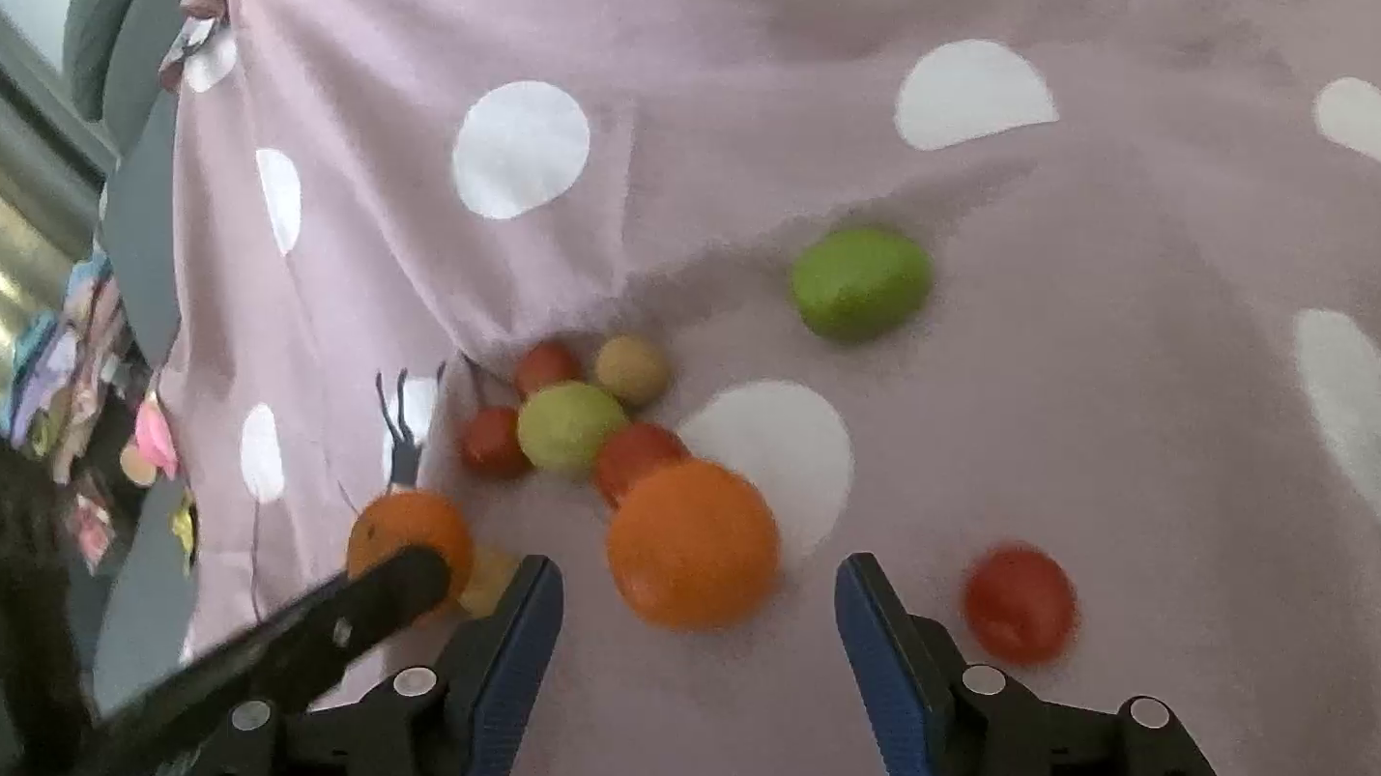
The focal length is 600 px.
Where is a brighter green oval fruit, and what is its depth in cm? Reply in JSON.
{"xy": [859, 282], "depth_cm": 17.1}
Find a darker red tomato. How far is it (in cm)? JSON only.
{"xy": [1021, 601], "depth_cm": 11.2}
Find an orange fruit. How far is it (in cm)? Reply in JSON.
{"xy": [403, 518], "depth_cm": 16.3}
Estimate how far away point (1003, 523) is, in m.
0.14
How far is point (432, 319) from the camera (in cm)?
25.5
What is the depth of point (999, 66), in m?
0.19
